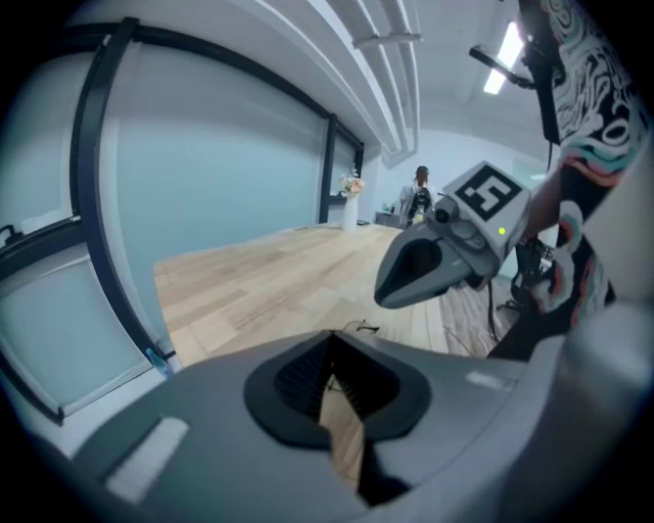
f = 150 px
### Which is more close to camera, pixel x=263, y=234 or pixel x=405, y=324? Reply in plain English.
Out of pixel x=263, y=234 and pixel x=405, y=324, closest to the camera is pixel x=405, y=324.

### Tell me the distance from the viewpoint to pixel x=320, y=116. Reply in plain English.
Pixel x=320, y=116 lies at roughly 1.353 m from the camera.

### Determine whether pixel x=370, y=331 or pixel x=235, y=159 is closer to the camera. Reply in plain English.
Depth-wise, of pixel x=370, y=331 and pixel x=235, y=159, the nearer is pixel x=370, y=331.

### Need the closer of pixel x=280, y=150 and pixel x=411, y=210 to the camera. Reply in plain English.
Looking at pixel x=280, y=150 and pixel x=411, y=210, the camera sits closer to pixel x=280, y=150.

